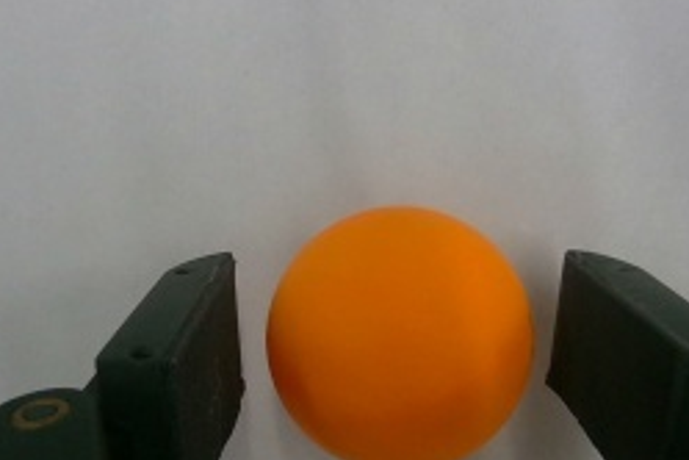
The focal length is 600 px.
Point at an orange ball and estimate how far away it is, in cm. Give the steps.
Position in the image: (399, 342)
Endpoints: (267, 339), (532, 339)
Size in pixels = 532 − 267 = 265 px
True size ≈ 3.8 cm
Depth = focal length × true size / size in pixels = 600 × 3.8 / 265 = 8.6 cm
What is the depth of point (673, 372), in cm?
6.8
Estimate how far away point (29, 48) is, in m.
0.122
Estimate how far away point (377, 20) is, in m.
0.116
